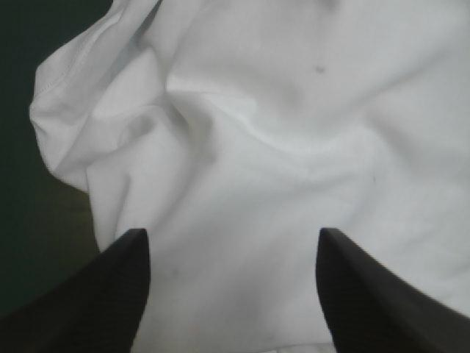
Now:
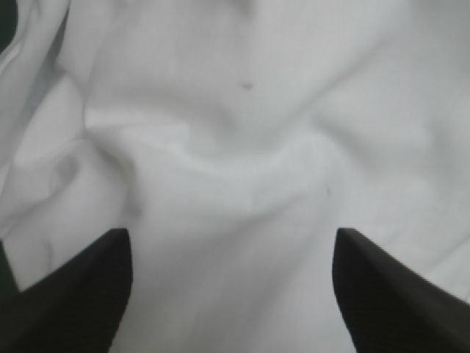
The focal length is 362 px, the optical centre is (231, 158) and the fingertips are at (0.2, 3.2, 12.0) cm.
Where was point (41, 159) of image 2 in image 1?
[116, 116]
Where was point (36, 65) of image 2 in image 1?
[130, 33]
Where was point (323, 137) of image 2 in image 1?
[374, 133]
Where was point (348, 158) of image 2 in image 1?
[394, 155]
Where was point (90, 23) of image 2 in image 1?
[182, 6]
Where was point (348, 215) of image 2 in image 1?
[385, 206]
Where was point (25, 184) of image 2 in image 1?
[99, 135]
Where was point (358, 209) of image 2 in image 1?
[396, 203]
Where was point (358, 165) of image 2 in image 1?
[400, 163]
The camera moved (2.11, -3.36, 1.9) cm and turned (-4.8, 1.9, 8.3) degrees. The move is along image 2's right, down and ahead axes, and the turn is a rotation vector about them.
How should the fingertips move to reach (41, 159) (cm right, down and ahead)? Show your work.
Same point in image 1: (116, 116)
Lens distortion: small
Corrected for the turn = (116, 116) rotated by (4.8, -1.9, -8.3) degrees = (94, 103)
Shift in y = 103 − 159 = -56 px
Pixels from centre = 103 − 158 = -55 px
Depth = (focal length × move down − pixels from centre × move ahead) ÷ shift = (362 × (-3.36) − (-55) × 1.9) ÷ (-56) = (-1216.32 − (-104.5)) ÷ (-56) = -1111.82 ÷ (-56) = 19.9 cm
Right of the camera = (x − centre x) × depth ÷ focal length = (41 − 231) × 19.9 ÷ 362 = -10.4 cm
Down from the camera = (y − centre y) × depth ÷ focal length = (159 − 158) × 19.9 ÷ 362 = 0.1 cm
From the fingertips = (right, down, depth) − fingertips = (-10.4, 0.1, 19.9) − (0.2, 3.2, 12.0) = (-10.6, -3.1, 7.9) cm
Between the fingers? no
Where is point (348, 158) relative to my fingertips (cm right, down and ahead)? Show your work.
Same point in image 1: (394, 155)
Lens distortion: small
Corrected for the turn = (394, 155) rotated by (4.8, -1.9, -8.3) degrees = (377, 102)
Shift in y = 102 − 158 = -56 px
Pixels from centre = 102 − 158 = -56 px
Depth = (focal length × move down − pixels from centre × move ahead) ÷ shift = (362 × (-3.36) − (-56) × 1.9) ÷ (-56) = (-1216.32 − (-106.4)) ÷ (-56) = -1109.92 ÷ (-56) = 19.8 cm
Right of the camera = (x − centre x) × depth ÷ focal length = (348 − 231) × 19.8 ÷ 362 = 6.4 cm
Down from the camera = (y − centre y) × depth ÷ focal length = (158 − 158) × 19.8 ÷ 362 = 0.0 cm
From the fingertips = (right, down, depth) − fingertips = (6.4, 0.0, 19.8) − (0.2, 3.2, 12.0) = (6.2, -3.2, 7.8) cm
Between the fingers? no
